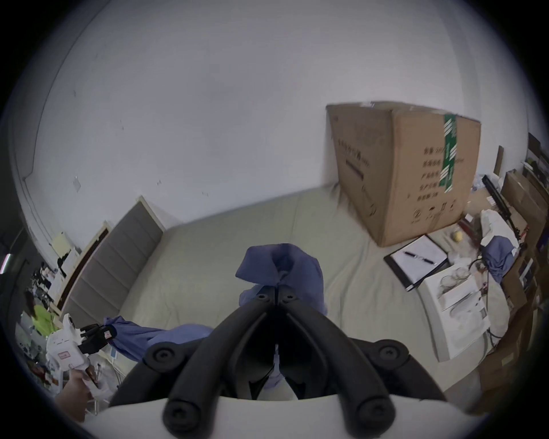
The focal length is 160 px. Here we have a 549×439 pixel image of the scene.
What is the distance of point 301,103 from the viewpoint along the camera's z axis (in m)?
0.75

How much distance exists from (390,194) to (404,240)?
0.27 m

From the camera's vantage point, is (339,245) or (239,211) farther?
(239,211)

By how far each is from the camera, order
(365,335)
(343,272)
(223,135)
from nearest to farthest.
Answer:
(365,335)
(343,272)
(223,135)

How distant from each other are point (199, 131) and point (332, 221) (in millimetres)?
926

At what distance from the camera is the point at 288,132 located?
861 mm

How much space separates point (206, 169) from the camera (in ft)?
3.25

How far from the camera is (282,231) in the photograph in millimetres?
800

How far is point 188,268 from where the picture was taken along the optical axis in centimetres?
77.9

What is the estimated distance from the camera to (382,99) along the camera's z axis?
67.8 centimetres

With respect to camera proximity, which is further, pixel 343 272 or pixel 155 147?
pixel 155 147

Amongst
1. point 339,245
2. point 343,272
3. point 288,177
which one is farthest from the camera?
point 288,177

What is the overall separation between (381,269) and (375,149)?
41.3 cm

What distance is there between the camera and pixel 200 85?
2.154 feet

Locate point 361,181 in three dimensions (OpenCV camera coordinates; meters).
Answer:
(0.377, -0.165, 0.623)

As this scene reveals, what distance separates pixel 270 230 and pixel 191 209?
0.73 m

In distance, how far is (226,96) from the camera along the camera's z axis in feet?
2.36

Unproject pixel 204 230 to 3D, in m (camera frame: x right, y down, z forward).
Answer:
(-0.471, 0.070, 1.041)

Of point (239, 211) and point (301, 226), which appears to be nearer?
point (301, 226)

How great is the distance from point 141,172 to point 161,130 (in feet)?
1.31

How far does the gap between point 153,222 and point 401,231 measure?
1.67m

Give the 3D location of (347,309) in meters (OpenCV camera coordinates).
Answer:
(0.230, 0.280, 0.425)

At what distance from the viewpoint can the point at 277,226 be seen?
845mm
